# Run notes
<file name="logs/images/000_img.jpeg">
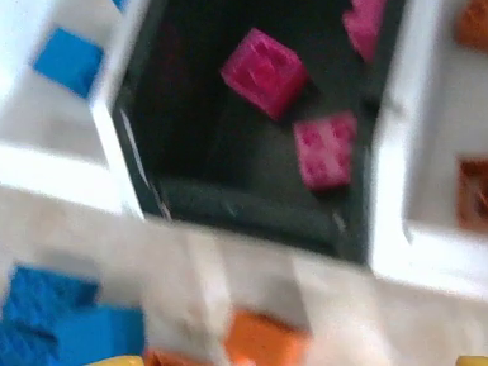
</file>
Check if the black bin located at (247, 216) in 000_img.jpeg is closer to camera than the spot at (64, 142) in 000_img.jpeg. yep
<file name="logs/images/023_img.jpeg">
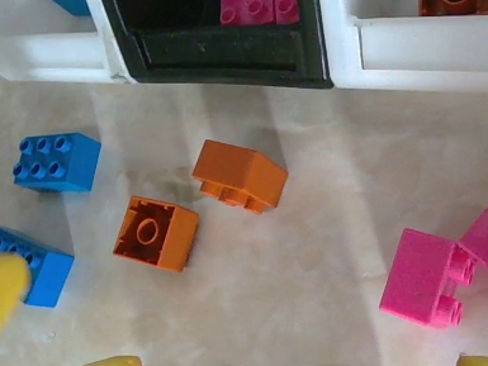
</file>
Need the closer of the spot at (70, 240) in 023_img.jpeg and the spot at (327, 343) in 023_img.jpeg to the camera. spot at (327, 343) in 023_img.jpeg
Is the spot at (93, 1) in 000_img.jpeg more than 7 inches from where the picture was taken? yep
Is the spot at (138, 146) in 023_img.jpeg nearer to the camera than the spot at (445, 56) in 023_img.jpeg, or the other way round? spot at (445, 56) in 023_img.jpeg
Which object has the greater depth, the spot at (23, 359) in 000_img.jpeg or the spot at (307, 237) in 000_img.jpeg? spot at (23, 359) in 000_img.jpeg
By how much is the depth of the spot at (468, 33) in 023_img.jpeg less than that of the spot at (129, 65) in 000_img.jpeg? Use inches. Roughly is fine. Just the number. 2
